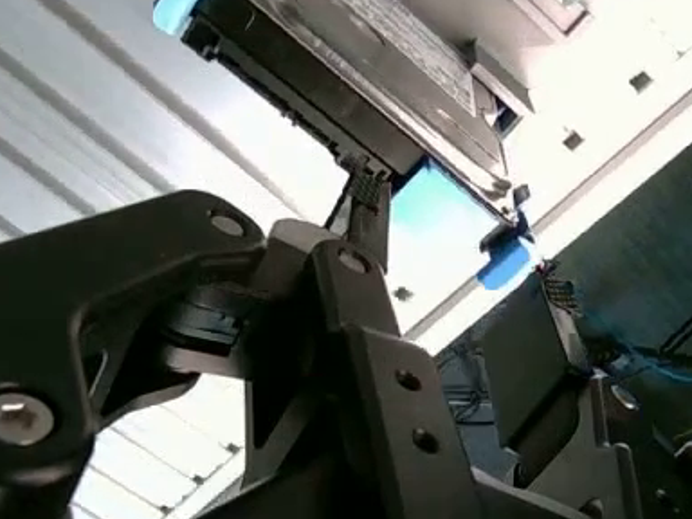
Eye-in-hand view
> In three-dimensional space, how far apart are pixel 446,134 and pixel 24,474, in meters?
0.157
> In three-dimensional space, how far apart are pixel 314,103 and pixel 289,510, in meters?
0.132
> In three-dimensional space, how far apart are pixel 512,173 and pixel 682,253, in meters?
1.008
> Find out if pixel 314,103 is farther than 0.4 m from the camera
No.
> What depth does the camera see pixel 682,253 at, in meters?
1.216
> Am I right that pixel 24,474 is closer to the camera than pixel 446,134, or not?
Yes.
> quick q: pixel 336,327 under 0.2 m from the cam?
Yes.
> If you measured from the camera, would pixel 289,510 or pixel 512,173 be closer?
pixel 289,510
